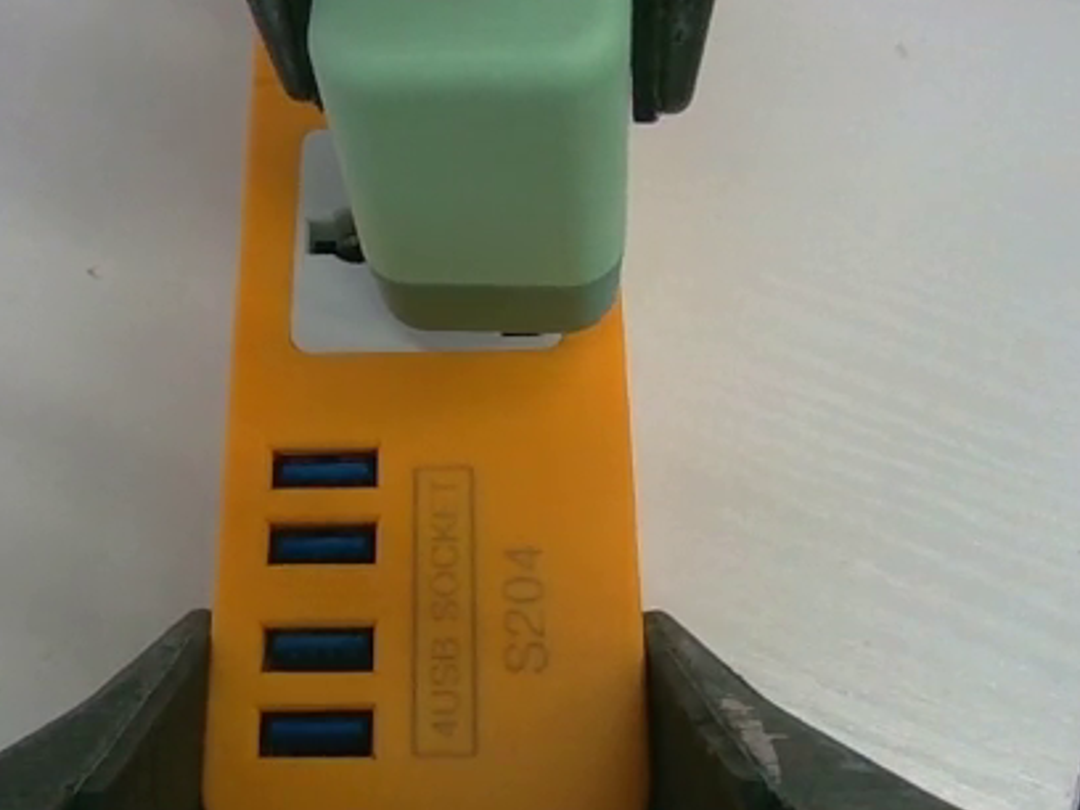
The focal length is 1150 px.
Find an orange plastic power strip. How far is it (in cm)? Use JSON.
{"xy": [438, 649], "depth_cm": 12.6}
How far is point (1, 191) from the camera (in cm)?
18.8
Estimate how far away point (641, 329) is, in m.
0.18
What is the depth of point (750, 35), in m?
0.20
